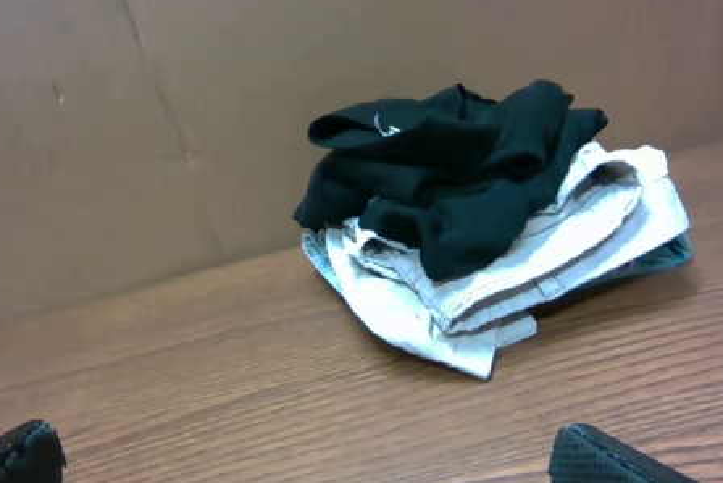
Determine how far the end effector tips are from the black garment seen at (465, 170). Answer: The gap between the jaw tips and the black garment seen at (465, 170) is about 33.5 centimeters.
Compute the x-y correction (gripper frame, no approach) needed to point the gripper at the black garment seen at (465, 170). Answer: The in-plane displacement from the gripper axis to the black garment seen at (465, 170) amounts to 11.8 centimeters right and 3.1 centimeters down.
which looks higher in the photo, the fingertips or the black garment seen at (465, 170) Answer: The black garment seen at (465, 170) is higher in the photo.
